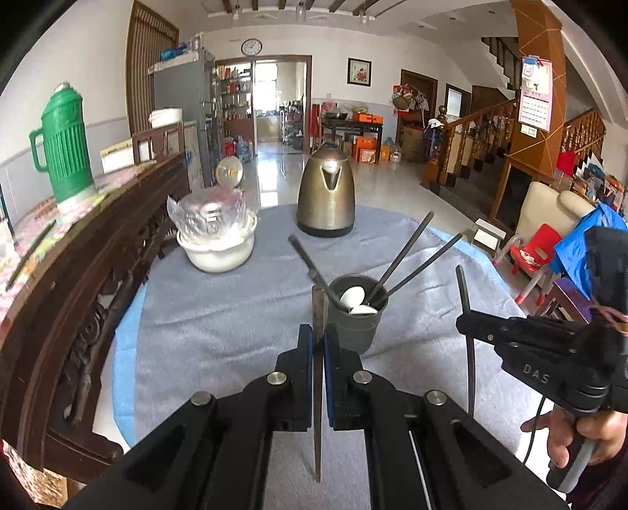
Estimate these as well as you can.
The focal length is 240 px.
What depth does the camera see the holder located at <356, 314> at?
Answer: Looks like 29 cm.
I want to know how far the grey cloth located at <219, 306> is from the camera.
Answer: It's roughly 42 cm from the lens.
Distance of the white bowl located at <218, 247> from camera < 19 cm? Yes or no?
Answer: no
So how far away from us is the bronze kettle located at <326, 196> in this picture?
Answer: Its depth is about 56 cm.
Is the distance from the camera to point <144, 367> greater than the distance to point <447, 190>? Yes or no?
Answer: no
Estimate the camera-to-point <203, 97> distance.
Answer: The camera is 201 cm from point <203, 97>.
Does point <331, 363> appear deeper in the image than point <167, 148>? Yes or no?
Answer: no
